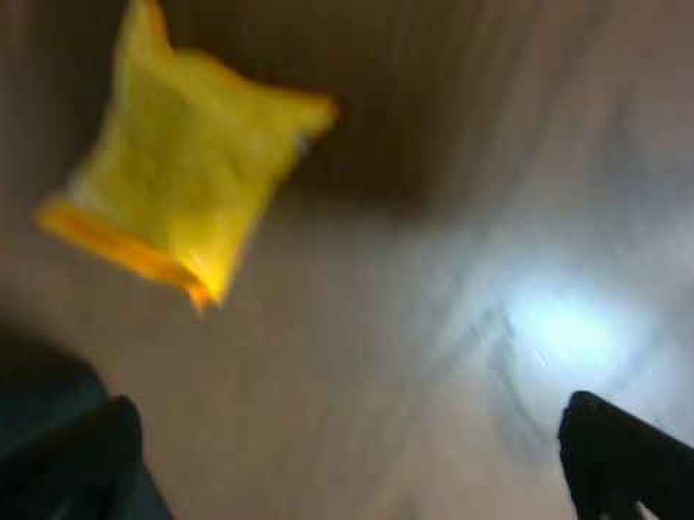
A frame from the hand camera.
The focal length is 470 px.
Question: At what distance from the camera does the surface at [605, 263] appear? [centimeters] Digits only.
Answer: 15.0

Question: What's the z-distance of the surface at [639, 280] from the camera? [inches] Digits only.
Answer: 5.9

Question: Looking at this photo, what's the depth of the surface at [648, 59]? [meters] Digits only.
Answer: 0.131

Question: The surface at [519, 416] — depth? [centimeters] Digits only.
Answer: 17.1

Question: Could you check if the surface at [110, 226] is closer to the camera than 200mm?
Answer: yes

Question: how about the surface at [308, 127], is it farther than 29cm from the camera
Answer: no

